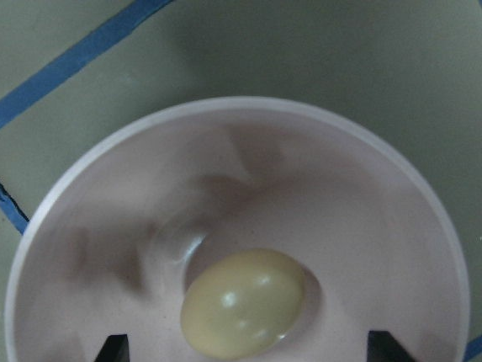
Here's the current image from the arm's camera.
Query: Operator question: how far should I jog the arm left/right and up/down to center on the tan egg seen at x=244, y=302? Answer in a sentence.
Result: Translate 0.0 inches to the left and 0.7 inches up.
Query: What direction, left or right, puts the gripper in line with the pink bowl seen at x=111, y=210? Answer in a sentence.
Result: Pretty sure it's left.
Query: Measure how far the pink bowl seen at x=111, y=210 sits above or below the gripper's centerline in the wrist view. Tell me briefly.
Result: A correction of 2.2 inches up.
